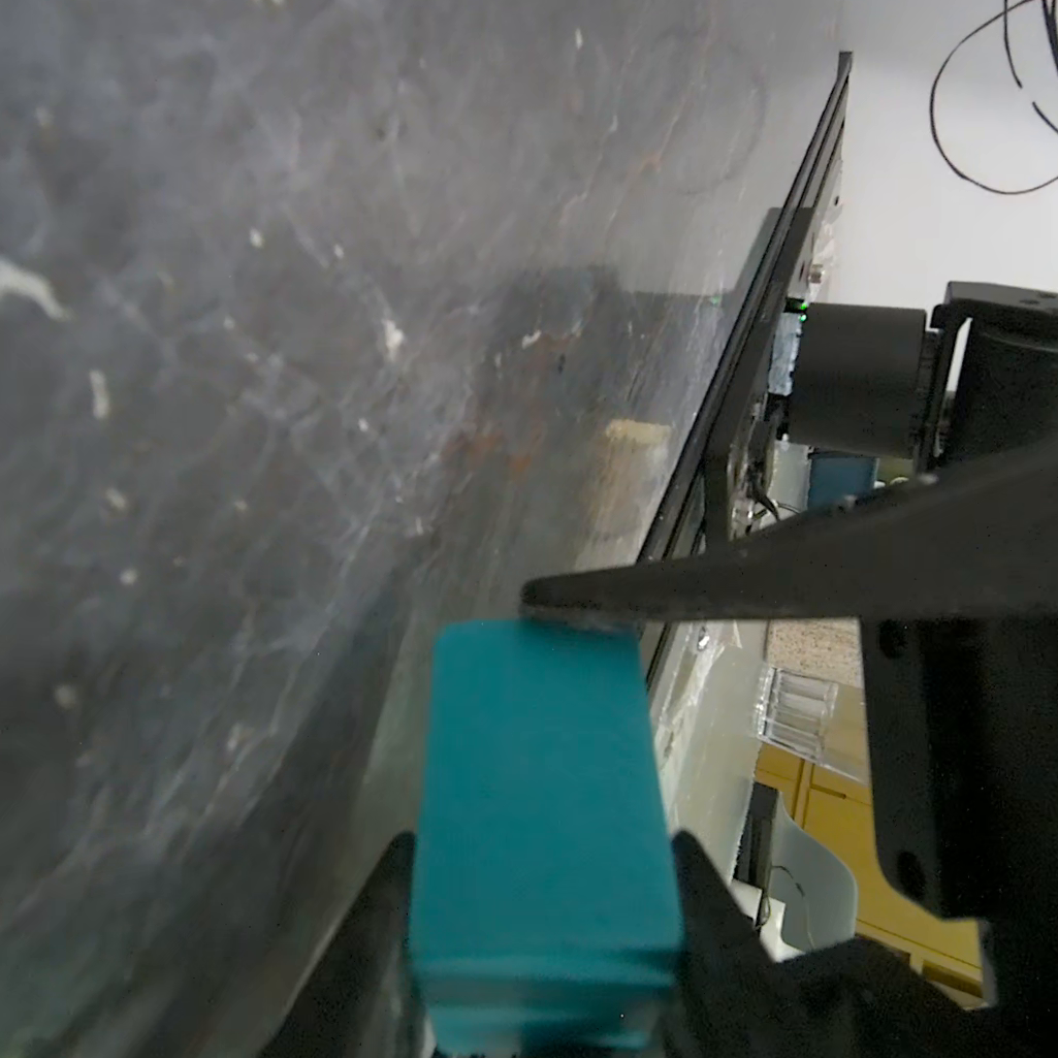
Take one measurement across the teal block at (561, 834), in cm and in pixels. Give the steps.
Actual span: about 2.9 cm
Edges: (415, 839), (668, 832)
Span in pixels = sqrt((668 - 415)^2 + (839 - 832)^2) = 253 px
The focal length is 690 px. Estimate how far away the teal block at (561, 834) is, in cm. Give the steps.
Depth = focal length * actual span / span in pixels = 690 * 2.9 / 253 = 7.9 cm
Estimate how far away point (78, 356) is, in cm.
5.4
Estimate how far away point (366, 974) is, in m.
0.070
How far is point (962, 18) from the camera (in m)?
0.466
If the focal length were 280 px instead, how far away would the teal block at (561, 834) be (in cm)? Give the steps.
Depth = focal length * actual span / span in pixels = 280 * 2.9 / 253 = 3.2 cm
